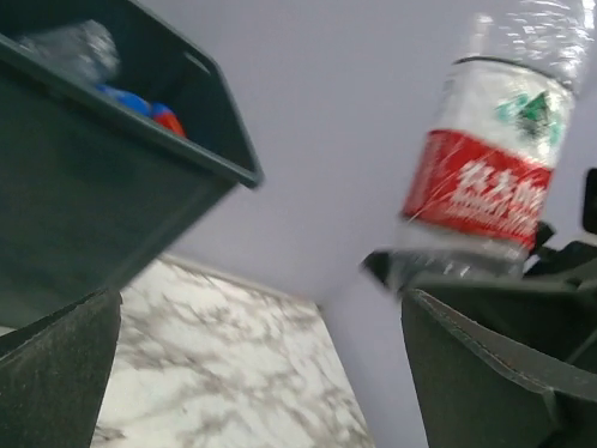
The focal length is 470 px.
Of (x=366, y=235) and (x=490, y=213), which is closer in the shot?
(x=490, y=213)

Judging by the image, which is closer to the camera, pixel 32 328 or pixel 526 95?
pixel 32 328

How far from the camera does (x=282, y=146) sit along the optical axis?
780 mm

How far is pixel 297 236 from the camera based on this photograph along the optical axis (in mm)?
953

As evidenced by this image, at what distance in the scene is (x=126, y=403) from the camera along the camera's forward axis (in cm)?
58.8

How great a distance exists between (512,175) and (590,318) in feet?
0.248

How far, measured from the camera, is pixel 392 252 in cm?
25.5

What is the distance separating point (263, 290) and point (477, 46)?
2.683 feet

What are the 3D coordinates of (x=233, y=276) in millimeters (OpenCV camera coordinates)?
(-136, 108, 965)

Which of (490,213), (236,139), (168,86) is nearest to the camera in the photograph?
(490,213)

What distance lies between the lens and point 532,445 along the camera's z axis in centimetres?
7.3

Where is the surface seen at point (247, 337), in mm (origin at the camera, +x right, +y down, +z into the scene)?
(-95, 211, 866)

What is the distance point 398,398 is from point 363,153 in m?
0.509

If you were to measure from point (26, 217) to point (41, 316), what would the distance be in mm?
171

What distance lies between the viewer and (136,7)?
1.811ft

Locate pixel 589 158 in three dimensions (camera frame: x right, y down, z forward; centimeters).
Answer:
(52.5, -11.8, 86.5)

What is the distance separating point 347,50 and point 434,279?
552 mm

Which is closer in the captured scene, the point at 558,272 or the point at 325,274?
the point at 558,272

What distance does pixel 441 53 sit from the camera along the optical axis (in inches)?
29.70

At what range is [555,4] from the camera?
9.85 inches

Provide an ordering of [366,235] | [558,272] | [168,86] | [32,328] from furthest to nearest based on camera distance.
[366,235] → [168,86] → [558,272] → [32,328]

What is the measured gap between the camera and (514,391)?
78 millimetres

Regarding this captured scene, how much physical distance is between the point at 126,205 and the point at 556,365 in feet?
1.328
